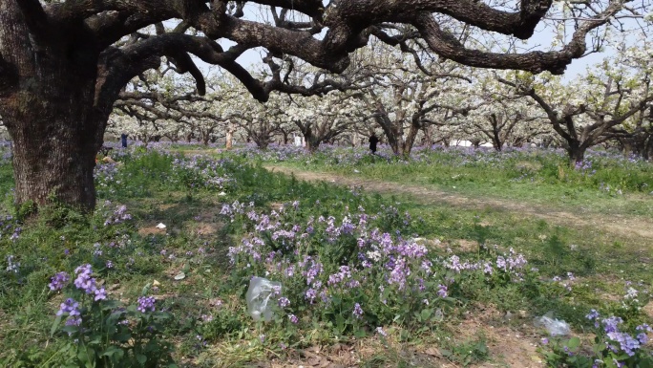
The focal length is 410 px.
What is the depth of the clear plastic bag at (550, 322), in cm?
401.6
